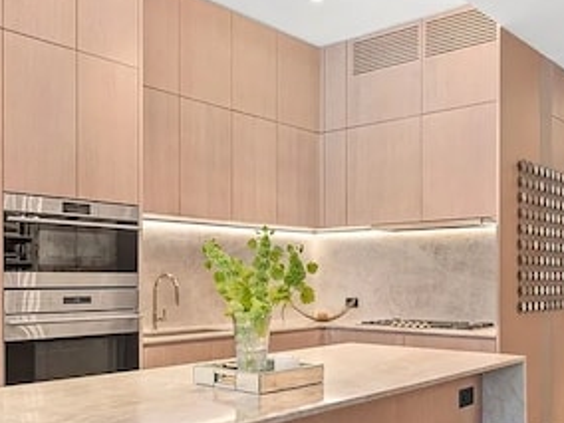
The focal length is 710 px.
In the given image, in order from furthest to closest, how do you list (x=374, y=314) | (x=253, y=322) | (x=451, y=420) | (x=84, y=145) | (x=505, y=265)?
(x=374, y=314)
(x=505, y=265)
(x=84, y=145)
(x=451, y=420)
(x=253, y=322)

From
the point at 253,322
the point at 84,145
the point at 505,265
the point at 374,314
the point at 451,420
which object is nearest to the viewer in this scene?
the point at 253,322

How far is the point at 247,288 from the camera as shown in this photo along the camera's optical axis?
87.6 inches

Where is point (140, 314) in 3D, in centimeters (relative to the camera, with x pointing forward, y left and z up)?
(401, 80, -59)

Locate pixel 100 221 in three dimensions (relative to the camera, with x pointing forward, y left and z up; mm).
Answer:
(3819, 961, -61)

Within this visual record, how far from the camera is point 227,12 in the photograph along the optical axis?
5092 millimetres

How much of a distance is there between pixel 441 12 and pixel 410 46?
325 mm

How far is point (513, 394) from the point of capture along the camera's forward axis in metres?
3.15

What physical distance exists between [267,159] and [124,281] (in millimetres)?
1749

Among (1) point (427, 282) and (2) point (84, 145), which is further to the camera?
(1) point (427, 282)

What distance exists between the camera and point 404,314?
5330 millimetres

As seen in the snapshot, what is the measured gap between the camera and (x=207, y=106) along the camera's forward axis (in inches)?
194

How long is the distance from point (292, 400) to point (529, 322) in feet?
10.8

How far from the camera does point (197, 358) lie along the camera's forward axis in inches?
174

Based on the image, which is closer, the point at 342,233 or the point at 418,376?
the point at 418,376

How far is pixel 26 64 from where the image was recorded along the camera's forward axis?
3.56 metres

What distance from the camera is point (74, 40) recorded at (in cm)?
378

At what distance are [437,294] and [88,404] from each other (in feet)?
11.7

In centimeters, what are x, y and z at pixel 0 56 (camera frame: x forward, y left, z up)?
(346, 131, 71)

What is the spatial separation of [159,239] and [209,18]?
1.52 m

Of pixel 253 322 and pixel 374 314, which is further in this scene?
pixel 374 314

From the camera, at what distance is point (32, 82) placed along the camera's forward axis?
3578 millimetres

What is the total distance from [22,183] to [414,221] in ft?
8.88
